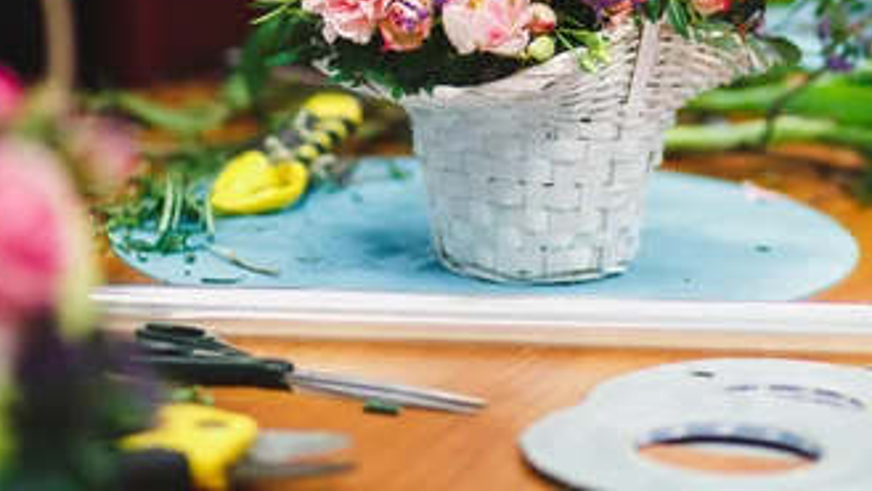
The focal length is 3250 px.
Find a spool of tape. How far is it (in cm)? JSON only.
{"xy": [796, 386], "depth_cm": 141.3}
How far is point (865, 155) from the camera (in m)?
1.810
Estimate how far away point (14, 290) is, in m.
1.099
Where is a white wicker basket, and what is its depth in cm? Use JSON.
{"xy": [563, 118], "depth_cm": 153.4}
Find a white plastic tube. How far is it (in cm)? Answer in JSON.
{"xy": [693, 325], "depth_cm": 148.5}
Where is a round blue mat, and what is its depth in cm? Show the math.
Location: (404, 256)
Edge pixels: (117, 245), (854, 245)
Size in the image = 854 - 117 = 737 px
Physical size ≈ 37.4 cm
Depth = focal length × physical size / size in the image = 3250 × 37.4 / 737 = 164.9 cm
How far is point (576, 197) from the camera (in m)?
1.552
